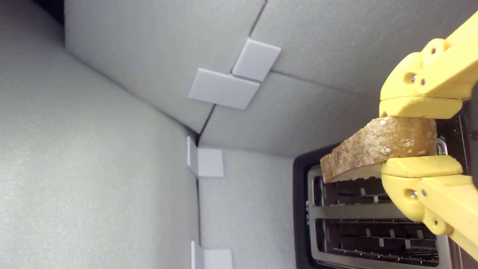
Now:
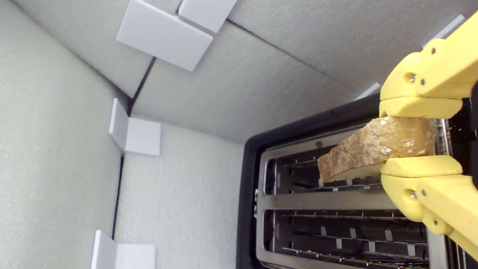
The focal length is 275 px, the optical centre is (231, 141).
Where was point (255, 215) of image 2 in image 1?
[308, 222]
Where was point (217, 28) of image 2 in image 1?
[263, 77]
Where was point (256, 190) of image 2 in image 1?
[306, 202]
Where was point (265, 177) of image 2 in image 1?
[313, 191]
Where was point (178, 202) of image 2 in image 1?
[243, 214]
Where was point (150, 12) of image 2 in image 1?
[212, 76]
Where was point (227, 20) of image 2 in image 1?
[270, 70]
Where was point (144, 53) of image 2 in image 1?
[207, 102]
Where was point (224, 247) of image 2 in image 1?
[284, 249]
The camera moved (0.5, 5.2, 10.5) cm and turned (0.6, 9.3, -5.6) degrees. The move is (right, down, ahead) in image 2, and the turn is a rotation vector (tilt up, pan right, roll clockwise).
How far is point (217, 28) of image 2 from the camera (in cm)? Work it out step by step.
Same point in image 1: (263, 77)
Lens distortion: small
With the camera's turn undone = (263, 77) rotated by (-0.6, -9.3, 5.6) degrees = (224, 82)
Shift in y = 82 - 28 = 54 px
Pixels from centre = 82 - 141 = -59 px
Depth = (focal length × move down - pixels from centre × move ahead) / shift = (275 × 5.2 - (-59) × 10.5) / 54 = (1430 - (-619.5)) / 54 = 2049.5 / 54 = 38.0 cm
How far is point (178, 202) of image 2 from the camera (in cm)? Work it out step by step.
Same point in image 1: (243, 214)
Lens distortion: small
With the camera's turn undone = (243, 214) rotated by (-0.6, -9.3, 5.6) degrees = (191, 216)
Shift in y = 216 - 202 = 14 px
Pixels from centre = 216 - 141 = 75 px
Depth = (focal length × move down - pixels from centre × move ahead) / shift = (275 × 5.2 - 75 × 10.5) / 14 = (1430 - 787.5) / 14 = 642.5 / 14 = 45.9 cm
